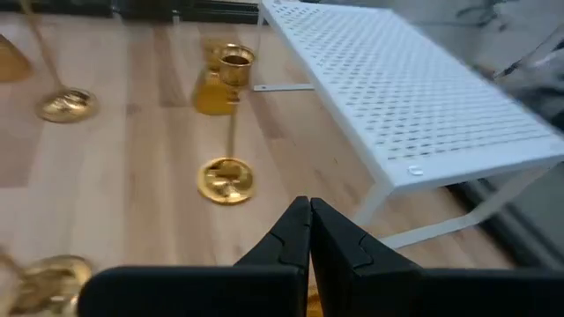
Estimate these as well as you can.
**Question:** How far is the fingertip position from the slim brass candle stick holder at (226, 180)?
**Answer:** 224 millimetres

